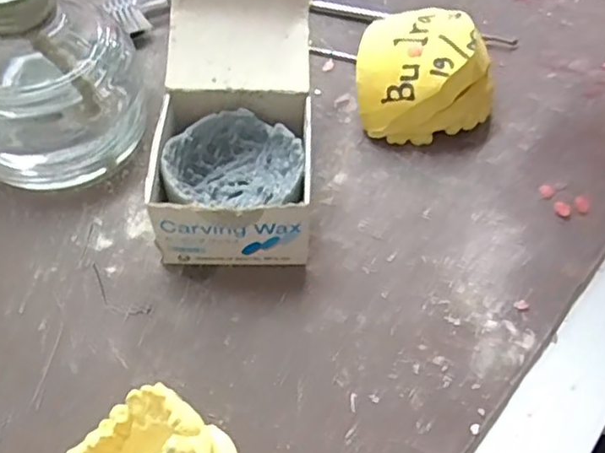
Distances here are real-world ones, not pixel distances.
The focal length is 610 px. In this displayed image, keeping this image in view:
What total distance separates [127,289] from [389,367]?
0.320ft

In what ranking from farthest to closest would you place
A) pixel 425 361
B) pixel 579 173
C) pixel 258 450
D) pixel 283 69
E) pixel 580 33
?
pixel 580 33 > pixel 579 173 > pixel 283 69 > pixel 425 361 > pixel 258 450

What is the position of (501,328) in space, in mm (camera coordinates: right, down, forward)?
(71, 37, 215)

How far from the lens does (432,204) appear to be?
0.25m

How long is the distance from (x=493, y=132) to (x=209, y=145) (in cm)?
12.4

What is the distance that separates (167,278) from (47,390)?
2.20 inches

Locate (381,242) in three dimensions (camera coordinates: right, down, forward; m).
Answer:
(0.030, 0.007, 0.236)

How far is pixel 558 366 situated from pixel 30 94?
207 mm

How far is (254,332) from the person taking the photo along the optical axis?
0.691 ft

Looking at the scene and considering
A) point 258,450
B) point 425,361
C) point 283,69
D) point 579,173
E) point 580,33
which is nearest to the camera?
point 258,450

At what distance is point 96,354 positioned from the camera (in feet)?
0.67

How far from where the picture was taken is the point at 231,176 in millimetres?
238

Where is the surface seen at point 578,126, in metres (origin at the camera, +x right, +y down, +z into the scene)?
(0.122, -0.043, 0.279)

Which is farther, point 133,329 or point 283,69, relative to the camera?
point 283,69

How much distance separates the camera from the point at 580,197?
0.828 ft

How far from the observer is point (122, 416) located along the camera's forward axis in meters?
0.16

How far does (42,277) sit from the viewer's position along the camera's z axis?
222mm

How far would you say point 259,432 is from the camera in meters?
0.19

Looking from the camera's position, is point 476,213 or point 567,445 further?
point 476,213

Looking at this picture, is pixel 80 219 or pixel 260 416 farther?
pixel 80 219

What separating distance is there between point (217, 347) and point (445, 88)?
0.443 ft

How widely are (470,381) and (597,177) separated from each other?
0.372ft

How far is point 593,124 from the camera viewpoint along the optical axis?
11.00 inches
